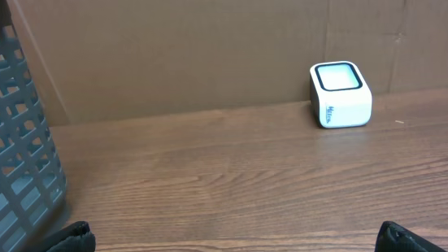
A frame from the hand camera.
**Question:** Is the grey plastic lattice basket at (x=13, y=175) further left than the gripper is? Format: JSON
**Answer:** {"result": true}

**Question:** Would moving the gripper 40 cm in its pointing direction leave it still before the grey plastic lattice basket? Format: JSON
**Answer:** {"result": false}

